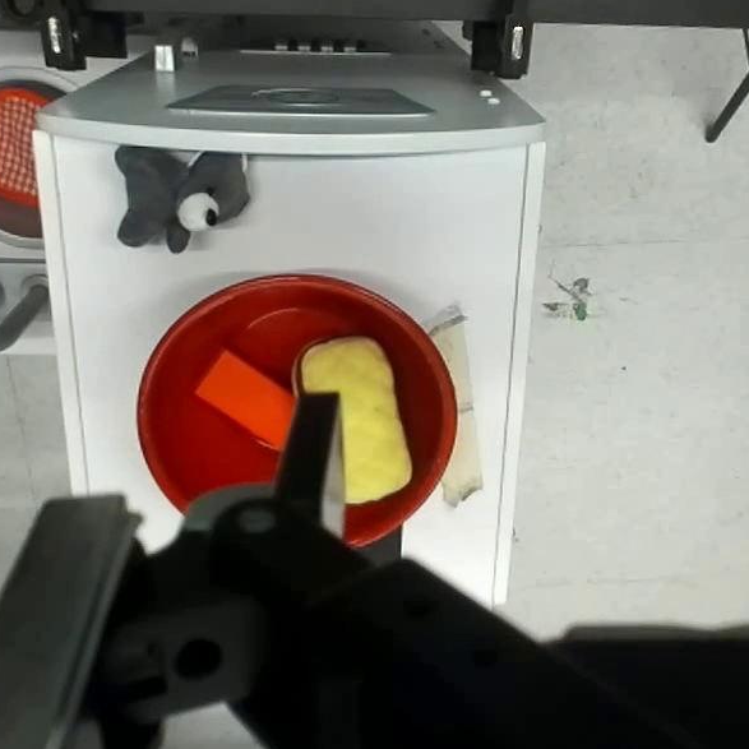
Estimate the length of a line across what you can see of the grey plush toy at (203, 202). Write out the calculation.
Physical size ≈ 5.7 cm
Opposite edges: (127, 197), (247, 206)
Size in pixels = √((247 − 127)² + (206 − 197)²) = 120 px
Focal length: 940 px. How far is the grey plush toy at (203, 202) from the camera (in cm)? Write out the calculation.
Distance from the camera = focal length × physical size ÷ size in pixels = 940 × 5.7 ÷ 120 = 44.6 cm
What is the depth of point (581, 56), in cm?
124.8
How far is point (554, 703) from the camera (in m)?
0.076
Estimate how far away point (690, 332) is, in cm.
142.4
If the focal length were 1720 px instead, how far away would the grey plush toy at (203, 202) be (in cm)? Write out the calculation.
Distance from the camera = focal length × physical size ÷ size in pixels = 1720 × 5.7 ÷ 120 = 81.7 cm
